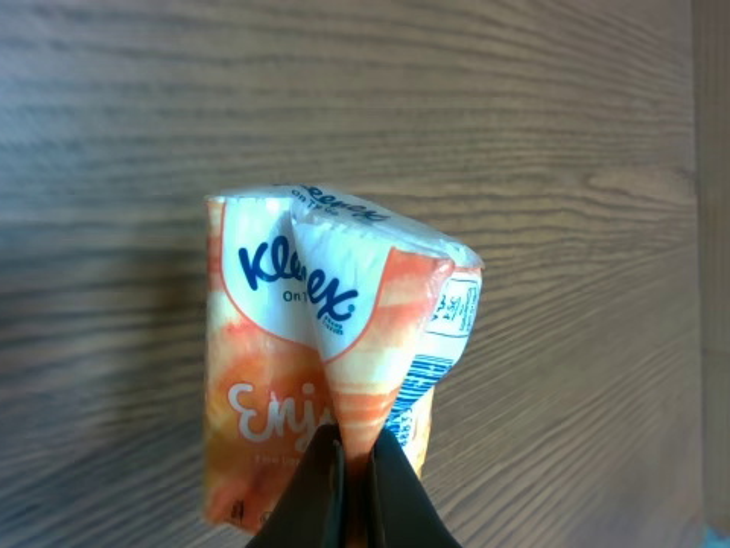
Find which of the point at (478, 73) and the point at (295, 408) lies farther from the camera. point at (478, 73)
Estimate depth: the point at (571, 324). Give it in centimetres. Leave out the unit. 34.1
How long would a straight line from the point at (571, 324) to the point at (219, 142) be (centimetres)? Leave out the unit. 26.9
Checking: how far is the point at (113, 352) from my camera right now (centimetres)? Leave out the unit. 14.9
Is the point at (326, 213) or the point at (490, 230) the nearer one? point at (326, 213)
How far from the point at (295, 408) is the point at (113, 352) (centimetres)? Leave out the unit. 8.3
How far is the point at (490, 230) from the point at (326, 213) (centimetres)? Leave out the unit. 20.4
